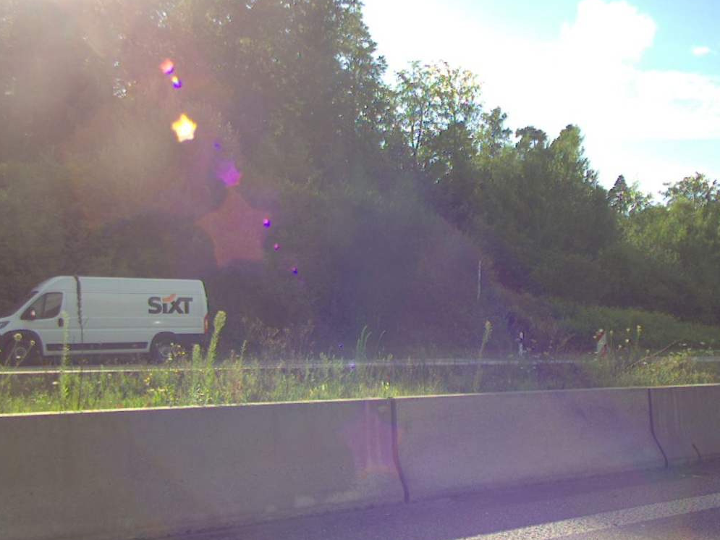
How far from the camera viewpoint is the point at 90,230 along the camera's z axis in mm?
26048

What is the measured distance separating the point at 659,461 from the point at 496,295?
33.7 m

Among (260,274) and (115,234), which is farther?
(260,274)

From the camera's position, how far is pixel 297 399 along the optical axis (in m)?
5.66

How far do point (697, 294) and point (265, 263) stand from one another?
53362 millimetres

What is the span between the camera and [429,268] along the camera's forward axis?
35.1 meters

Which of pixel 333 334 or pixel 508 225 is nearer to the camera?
pixel 333 334

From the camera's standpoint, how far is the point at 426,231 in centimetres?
3595

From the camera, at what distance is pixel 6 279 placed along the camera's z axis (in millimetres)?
23102

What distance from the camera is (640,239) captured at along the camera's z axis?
7288 centimetres

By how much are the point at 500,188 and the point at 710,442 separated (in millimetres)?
57710

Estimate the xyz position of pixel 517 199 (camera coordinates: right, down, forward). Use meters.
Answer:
(14.00, -5.99, 64.95)

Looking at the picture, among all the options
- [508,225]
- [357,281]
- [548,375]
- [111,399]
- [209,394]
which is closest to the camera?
[111,399]

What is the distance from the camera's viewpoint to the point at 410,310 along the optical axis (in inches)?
1350

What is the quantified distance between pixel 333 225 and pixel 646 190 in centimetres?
5033

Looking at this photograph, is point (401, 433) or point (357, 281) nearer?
point (401, 433)

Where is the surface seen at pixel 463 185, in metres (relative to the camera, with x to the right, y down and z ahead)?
(9.19, -7.22, 65.10)

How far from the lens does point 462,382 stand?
24.1ft

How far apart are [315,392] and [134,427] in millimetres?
1674

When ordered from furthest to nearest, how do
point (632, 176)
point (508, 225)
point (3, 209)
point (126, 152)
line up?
1. point (632, 176)
2. point (508, 225)
3. point (126, 152)
4. point (3, 209)

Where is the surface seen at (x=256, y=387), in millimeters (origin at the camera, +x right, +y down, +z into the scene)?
(-937, 1021, 6338)

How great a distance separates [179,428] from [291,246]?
26282mm

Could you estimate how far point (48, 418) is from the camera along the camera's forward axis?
459 cm
